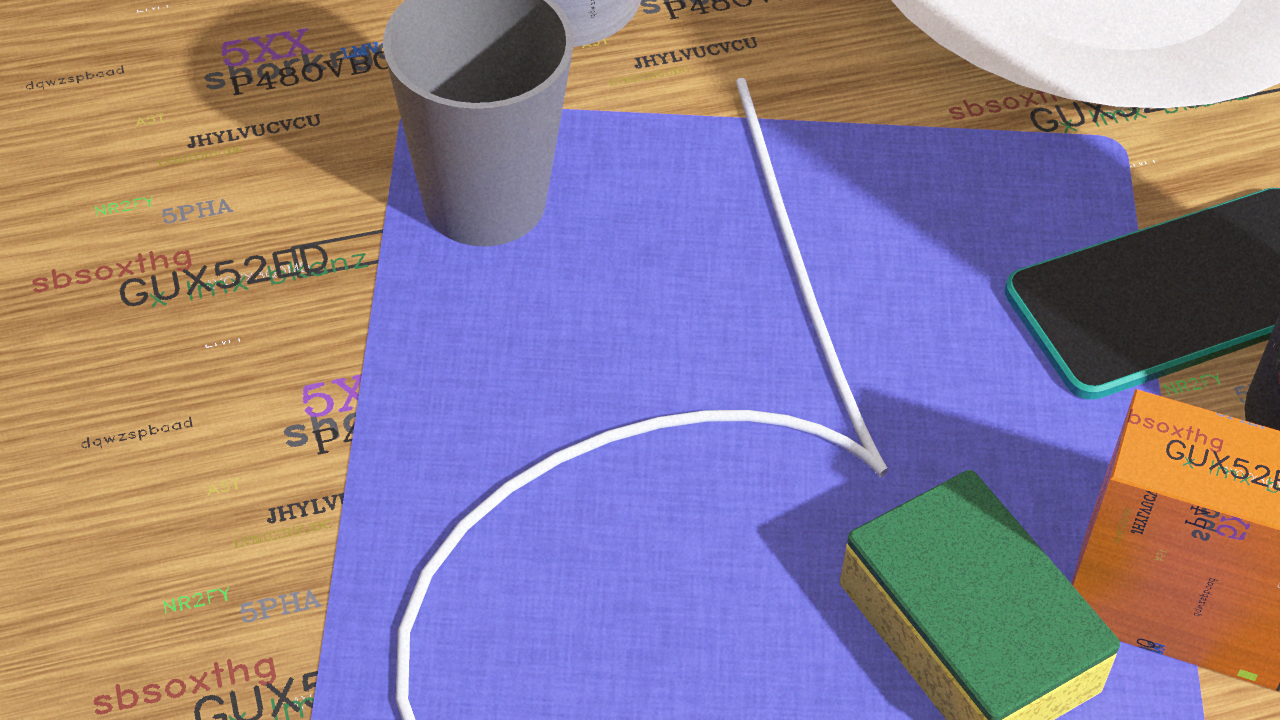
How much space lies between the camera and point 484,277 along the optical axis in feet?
2.973

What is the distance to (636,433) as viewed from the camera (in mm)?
856

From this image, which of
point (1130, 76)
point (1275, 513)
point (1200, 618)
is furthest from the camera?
point (1130, 76)

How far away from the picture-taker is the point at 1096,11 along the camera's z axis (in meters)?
1.011

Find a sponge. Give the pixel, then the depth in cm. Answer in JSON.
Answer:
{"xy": [976, 607], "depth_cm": 77.4}

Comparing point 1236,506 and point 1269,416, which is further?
point 1269,416

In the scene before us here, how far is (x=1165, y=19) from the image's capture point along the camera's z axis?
100.9 centimetres

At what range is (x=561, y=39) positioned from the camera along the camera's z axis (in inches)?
34.26

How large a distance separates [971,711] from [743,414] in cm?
16.0

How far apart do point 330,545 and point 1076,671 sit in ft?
0.913

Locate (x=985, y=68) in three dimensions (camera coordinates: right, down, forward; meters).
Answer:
(0.152, -0.129, 0.965)

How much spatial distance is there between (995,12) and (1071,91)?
0.224ft

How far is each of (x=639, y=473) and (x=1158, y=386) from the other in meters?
0.214

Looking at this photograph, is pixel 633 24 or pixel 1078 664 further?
pixel 633 24

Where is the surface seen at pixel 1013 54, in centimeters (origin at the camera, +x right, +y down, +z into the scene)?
(16.7, -13.7, 97.9)

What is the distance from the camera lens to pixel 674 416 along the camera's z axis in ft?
2.820

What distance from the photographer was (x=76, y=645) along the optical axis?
794mm

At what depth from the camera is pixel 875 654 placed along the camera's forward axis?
801 mm
